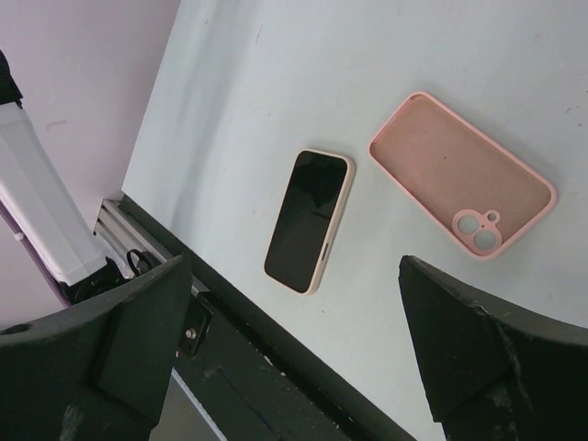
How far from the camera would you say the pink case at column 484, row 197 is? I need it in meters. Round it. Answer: The depth is 0.28 meters.
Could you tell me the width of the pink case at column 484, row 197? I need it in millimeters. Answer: Maybe 75 millimeters.
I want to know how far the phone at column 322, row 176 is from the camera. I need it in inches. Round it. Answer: The phone at column 322, row 176 sits about 15 inches away.
